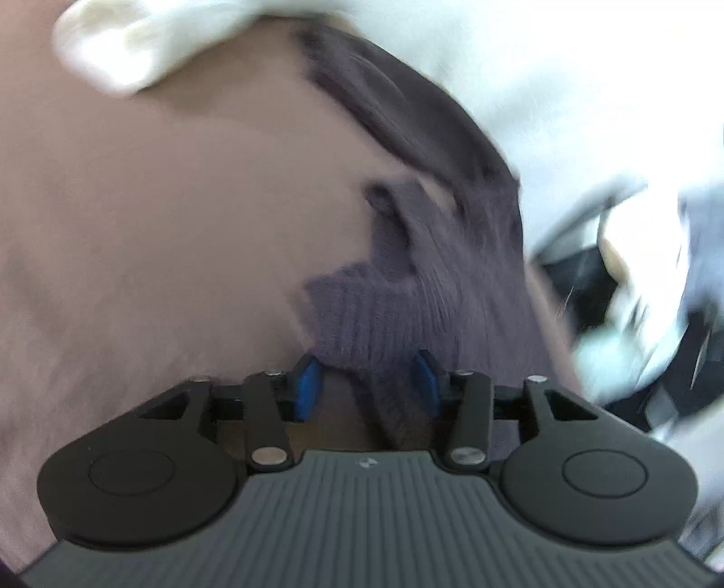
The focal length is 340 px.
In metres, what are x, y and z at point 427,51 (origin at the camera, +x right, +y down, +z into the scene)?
(0.137, -0.523, 0.601)

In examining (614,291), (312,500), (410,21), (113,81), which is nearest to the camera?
(312,500)

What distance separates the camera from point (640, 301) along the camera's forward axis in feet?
2.63

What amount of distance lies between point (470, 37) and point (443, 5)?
98mm

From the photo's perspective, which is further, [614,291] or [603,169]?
[614,291]

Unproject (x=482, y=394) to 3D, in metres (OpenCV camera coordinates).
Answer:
(0.032, 0.029, 0.086)

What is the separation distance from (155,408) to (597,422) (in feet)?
0.38

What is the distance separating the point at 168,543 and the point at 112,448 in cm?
3.1

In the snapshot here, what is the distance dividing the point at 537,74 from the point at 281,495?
858mm

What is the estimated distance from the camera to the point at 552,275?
101.0 cm

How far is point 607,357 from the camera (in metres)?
1.03

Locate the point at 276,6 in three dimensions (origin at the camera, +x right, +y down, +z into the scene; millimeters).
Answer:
(-78, -247, 208)

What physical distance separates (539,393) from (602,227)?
3.474ft

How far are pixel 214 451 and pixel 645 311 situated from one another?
1.24m

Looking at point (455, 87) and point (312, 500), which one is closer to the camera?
point (312, 500)

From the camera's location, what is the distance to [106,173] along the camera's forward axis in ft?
0.38

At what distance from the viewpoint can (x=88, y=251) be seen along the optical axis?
0.10 metres

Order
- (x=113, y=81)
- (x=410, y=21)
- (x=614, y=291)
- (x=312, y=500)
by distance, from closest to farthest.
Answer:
(x=312, y=500) < (x=113, y=81) < (x=410, y=21) < (x=614, y=291)

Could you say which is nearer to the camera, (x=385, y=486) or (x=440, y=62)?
(x=385, y=486)

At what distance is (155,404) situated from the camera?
75 mm

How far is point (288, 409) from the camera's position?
0.09 metres

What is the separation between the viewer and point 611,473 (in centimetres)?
4.7

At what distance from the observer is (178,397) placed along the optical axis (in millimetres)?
81
